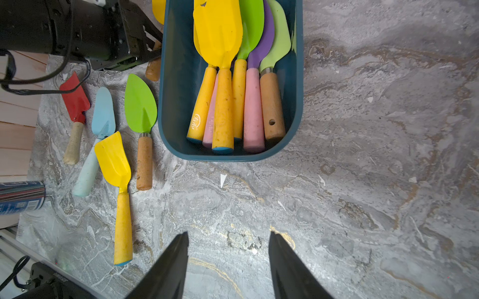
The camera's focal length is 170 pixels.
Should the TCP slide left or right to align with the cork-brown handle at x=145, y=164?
Left.
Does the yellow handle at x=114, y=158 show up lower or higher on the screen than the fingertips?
Higher.
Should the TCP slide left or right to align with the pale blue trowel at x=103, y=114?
Left.
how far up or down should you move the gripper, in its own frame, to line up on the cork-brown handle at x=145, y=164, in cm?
5.0 centimetres down.
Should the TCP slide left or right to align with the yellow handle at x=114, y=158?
Left.
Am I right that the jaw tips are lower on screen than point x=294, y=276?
No.
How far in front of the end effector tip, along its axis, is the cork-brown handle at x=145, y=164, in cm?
15.7 centimetres.
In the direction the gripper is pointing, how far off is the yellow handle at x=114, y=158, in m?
0.195 metres.
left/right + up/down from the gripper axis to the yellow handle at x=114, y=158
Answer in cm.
20.8 centimetres left / 6.2 centimetres down.
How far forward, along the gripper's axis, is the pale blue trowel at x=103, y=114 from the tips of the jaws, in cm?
25.9 centimetres.
